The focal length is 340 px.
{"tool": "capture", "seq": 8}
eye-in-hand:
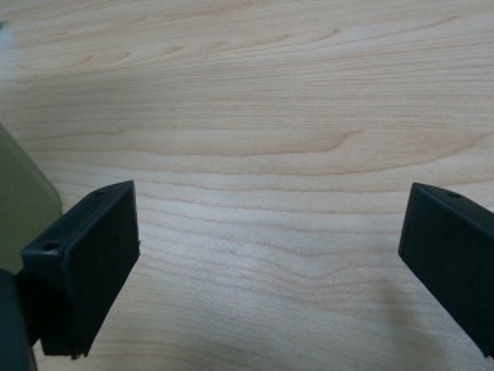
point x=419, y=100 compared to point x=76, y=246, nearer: point x=76, y=246
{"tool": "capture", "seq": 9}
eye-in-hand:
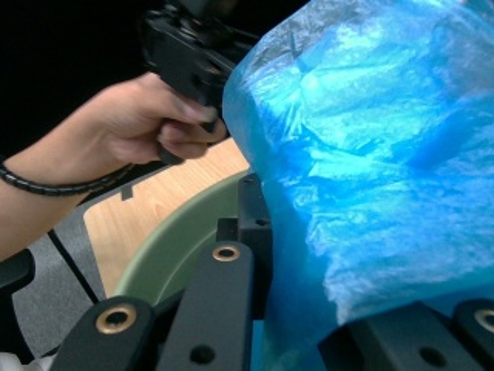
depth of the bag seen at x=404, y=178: 0.075 meters
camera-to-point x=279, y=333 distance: 0.078 meters
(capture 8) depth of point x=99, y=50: 0.296 meters
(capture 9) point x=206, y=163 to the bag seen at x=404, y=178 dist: 0.599 meters
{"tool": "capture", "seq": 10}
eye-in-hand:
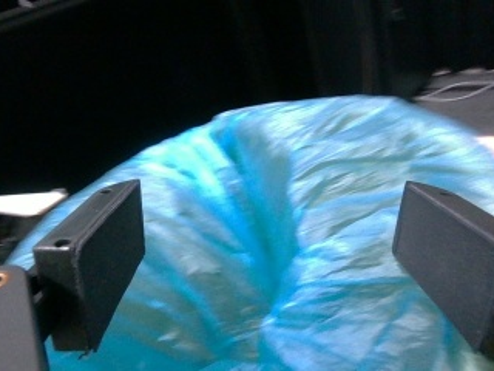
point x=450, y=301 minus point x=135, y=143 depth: -1.203 meters
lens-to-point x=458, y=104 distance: 1.731 meters
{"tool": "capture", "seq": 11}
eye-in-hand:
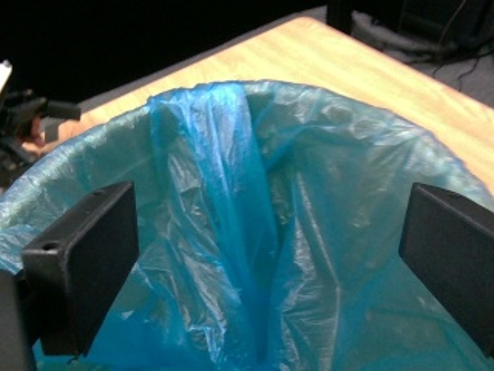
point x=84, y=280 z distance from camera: 0.068 meters
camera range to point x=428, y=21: 1.422 meters
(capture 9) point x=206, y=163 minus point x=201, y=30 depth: 0.447 meters
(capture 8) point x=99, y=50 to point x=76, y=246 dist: 0.284 meters
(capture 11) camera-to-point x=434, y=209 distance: 0.087 meters
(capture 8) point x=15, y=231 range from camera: 0.125 meters
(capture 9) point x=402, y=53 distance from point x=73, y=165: 0.271 meters
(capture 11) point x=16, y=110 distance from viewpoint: 0.378 meters
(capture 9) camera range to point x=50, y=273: 1.465 meters
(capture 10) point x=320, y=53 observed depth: 1.546 meters
